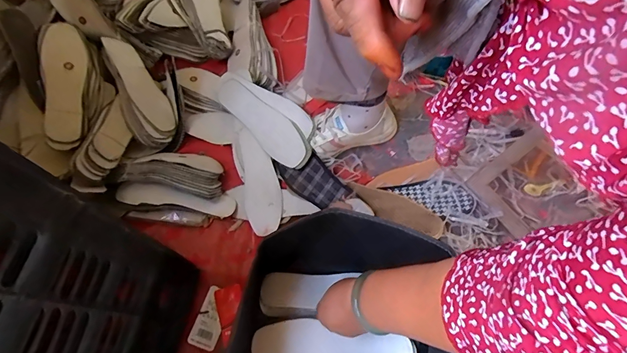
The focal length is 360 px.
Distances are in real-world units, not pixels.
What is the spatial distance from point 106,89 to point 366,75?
57.3 cm

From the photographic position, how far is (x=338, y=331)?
1.546 ft

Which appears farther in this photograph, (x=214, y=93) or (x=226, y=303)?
(x=214, y=93)

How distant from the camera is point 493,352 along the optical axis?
0.250 m

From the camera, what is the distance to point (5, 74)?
68.7 cm

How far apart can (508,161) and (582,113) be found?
496 mm

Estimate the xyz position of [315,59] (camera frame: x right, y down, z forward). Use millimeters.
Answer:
(2, -161, 493)

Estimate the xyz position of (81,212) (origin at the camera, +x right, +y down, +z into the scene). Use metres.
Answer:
(-0.210, 0.032, 0.322)

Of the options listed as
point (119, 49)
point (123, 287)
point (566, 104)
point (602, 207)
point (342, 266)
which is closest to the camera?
point (566, 104)

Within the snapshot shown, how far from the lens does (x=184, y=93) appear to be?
726 millimetres

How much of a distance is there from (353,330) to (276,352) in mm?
131

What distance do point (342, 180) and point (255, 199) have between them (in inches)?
6.33

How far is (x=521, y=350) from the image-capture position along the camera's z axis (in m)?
0.219

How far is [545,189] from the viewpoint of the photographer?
654 millimetres

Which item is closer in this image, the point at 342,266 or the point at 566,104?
the point at 566,104

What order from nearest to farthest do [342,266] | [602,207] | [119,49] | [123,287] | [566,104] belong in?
[566,104], [123,287], [342,266], [602,207], [119,49]

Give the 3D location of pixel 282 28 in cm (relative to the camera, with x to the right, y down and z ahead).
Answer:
(-7.4, -35.4, 85.2)

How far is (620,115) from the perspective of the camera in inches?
6.07

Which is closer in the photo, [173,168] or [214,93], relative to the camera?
[173,168]

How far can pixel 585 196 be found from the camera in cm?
63.9

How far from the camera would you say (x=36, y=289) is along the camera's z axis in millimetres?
287

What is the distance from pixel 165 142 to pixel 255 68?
0.238 meters

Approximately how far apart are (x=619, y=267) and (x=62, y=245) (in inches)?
15.18
